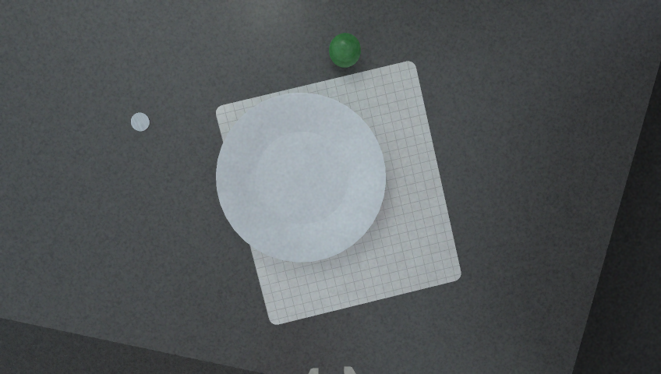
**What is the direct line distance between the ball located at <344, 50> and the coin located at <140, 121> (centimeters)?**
27.7 cm

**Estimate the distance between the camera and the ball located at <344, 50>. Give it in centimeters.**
38.8 cm

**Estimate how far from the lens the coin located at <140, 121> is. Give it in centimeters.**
42.3 cm

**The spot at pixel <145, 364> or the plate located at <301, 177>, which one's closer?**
the plate located at <301, 177>

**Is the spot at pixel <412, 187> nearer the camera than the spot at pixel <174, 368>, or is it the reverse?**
the spot at pixel <412, 187>

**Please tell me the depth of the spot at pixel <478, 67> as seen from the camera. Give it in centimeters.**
43.2 cm

